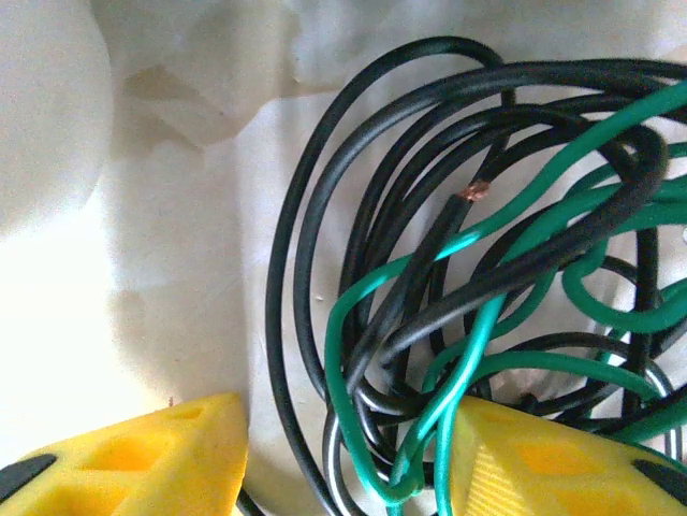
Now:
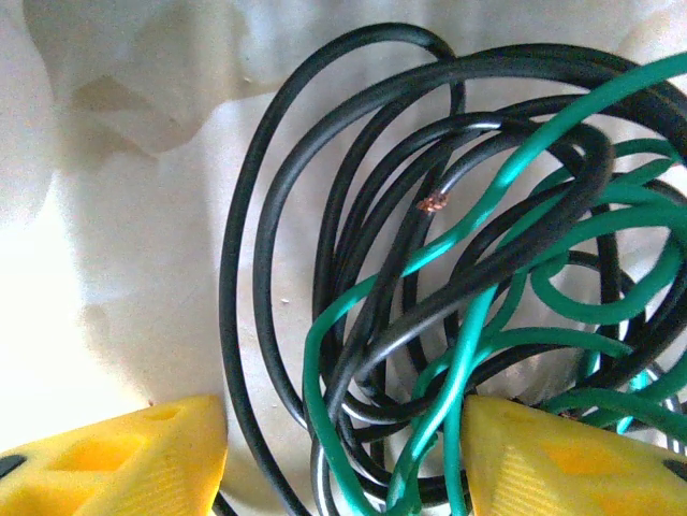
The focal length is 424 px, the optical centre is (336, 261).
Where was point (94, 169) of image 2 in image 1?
[141, 156]
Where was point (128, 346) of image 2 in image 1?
[161, 335]
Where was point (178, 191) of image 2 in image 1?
[222, 184]
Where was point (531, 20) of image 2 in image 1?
[569, 43]
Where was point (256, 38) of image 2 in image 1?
[307, 40]
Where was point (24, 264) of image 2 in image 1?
[64, 246]
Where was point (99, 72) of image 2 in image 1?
[153, 61]
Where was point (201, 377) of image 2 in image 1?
[231, 370]
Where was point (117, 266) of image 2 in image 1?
[156, 253]
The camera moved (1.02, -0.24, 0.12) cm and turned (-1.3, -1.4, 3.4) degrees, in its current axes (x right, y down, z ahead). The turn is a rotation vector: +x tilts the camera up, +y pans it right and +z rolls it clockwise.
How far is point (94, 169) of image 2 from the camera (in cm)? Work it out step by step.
Match in image 1: (141, 156)
Lens distortion: small
With the camera's turn undone = (141, 156) rotated by (1.3, 1.4, -3.4) degrees = (146, 158)
Parallax in x = 146 − 94 = 52 px
Pixels from centre = 146 − 336 = -190 px
Depth = (focal length × move right − pixels from centre × move ahead) / parallax = (424 × 1.02 − (-190) × 0.12) / 52 = (432.48 − (-22.8)) / 52 = 455.28 / 52 = 8.8 cm
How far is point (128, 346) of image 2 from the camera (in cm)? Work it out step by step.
Match in image 1: (161, 335)
Lens distortion: small
With the camera's turn undone = (161, 335) rotated by (1.3, 1.4, -3.4) degrees = (178, 334)
Parallax in x = 178 − 128 = 50 px
Pixels from centre = 178 − 336 = -158 px
Depth = (focal length × move right − pixels from centre × move ahead) / parallax = (424 × 1.02 − (-158) × 0.12) / 50 = (432.48 − (-18.96)) / 50 = 451.44 / 50 = 9.0 cm
